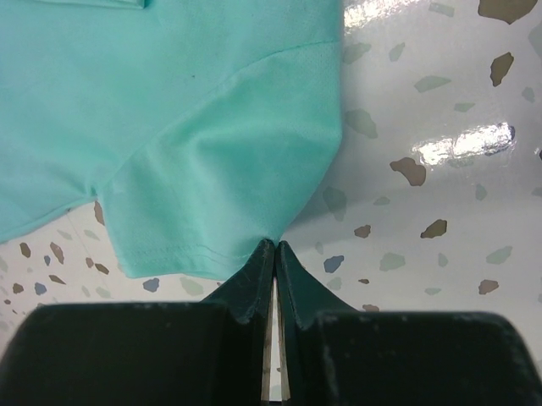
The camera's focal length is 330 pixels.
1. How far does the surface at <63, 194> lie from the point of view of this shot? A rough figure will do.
Somewhere near 10 in.
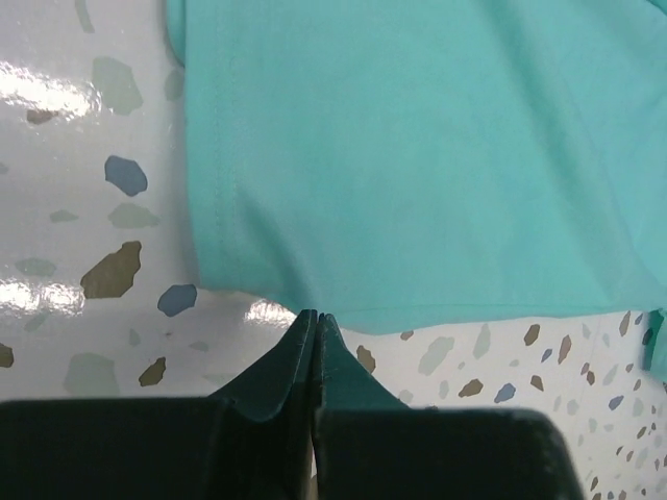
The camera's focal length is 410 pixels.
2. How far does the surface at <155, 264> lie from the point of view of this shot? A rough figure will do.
Somewhere near 6 in.
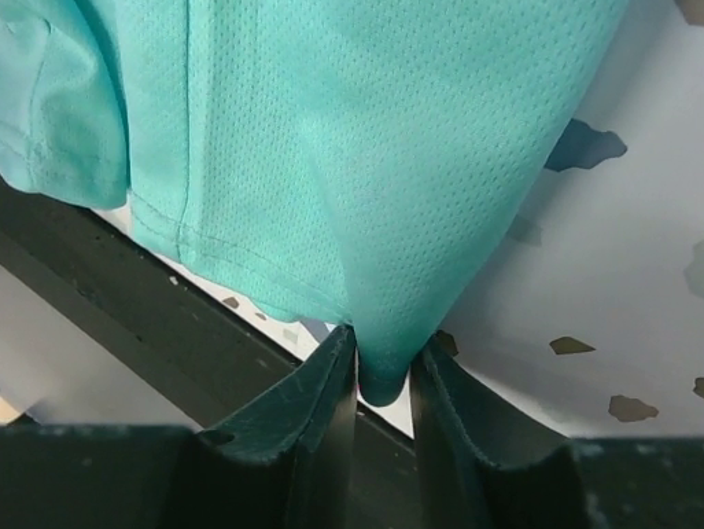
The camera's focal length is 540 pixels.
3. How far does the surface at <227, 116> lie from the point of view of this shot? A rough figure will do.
Somewhere near 5 in.
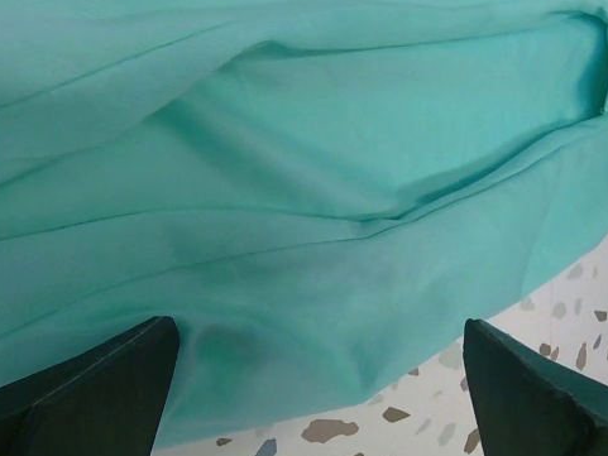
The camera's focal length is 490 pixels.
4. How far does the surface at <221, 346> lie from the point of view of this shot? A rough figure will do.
Somewhere near 7 in.
